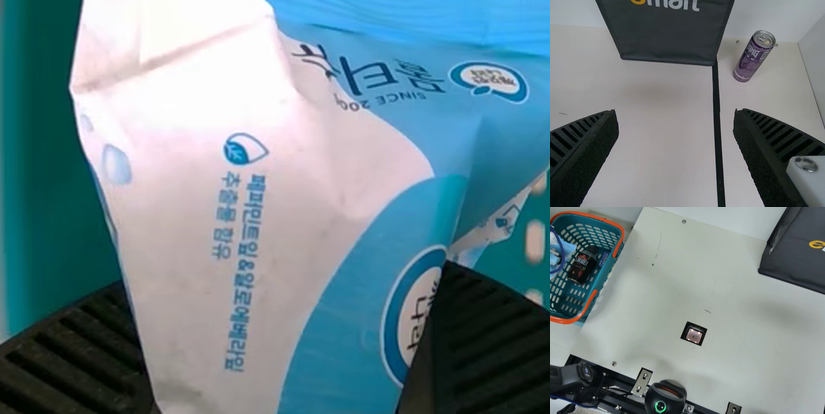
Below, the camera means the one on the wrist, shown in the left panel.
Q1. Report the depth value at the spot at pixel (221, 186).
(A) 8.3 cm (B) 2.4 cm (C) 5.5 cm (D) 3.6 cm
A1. (A) 8.3 cm

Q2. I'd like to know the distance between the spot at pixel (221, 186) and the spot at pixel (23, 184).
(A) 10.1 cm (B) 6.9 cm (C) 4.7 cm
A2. (A) 10.1 cm

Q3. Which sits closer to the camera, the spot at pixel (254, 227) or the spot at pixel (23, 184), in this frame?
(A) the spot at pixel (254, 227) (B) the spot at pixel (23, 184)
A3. (A) the spot at pixel (254, 227)

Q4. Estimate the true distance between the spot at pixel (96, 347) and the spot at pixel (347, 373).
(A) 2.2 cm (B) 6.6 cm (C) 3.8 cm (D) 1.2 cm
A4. (C) 3.8 cm

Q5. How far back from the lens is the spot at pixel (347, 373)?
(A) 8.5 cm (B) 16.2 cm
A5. (A) 8.5 cm

